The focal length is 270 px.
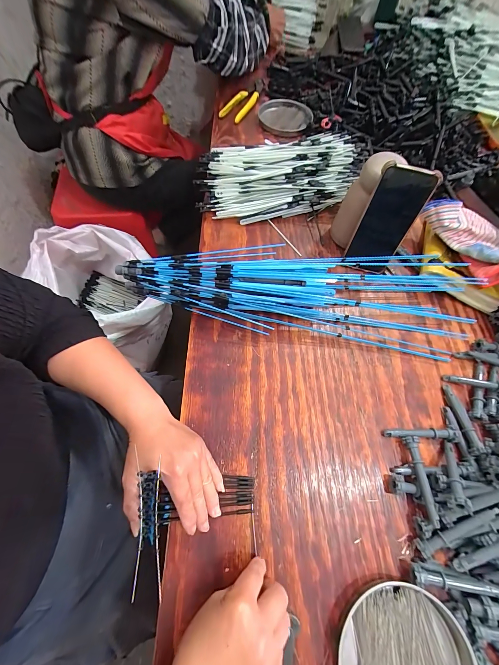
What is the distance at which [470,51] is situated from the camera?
740 millimetres

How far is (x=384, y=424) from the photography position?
1.209 ft

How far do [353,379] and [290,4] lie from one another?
1161 millimetres

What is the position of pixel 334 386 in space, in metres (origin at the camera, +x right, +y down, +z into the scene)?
(0.124, 0.078, 0.386)

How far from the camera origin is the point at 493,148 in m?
0.65

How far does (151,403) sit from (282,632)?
251 mm

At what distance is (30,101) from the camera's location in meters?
0.64

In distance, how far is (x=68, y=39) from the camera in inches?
21.25

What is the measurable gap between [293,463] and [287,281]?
243mm

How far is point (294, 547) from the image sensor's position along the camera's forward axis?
1.004 feet

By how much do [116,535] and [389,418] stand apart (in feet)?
1.46

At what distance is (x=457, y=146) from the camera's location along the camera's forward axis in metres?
0.61

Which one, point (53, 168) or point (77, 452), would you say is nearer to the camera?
point (77, 452)

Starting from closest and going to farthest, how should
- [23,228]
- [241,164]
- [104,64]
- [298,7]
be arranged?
[241,164] → [104,64] → [298,7] → [23,228]

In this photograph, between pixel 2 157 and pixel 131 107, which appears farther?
pixel 2 157

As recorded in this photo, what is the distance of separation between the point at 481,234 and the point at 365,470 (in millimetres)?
431

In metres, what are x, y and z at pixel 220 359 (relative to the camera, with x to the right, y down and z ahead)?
(-0.043, 0.040, 0.393)

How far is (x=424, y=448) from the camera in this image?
0.36 m

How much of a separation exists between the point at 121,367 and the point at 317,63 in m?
0.96

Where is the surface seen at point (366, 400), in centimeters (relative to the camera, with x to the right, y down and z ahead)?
(16.9, 9.9, 38.3)

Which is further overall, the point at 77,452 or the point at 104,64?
the point at 104,64

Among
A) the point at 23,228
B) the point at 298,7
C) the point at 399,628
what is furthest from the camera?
the point at 23,228

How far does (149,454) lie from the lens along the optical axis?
0.929ft
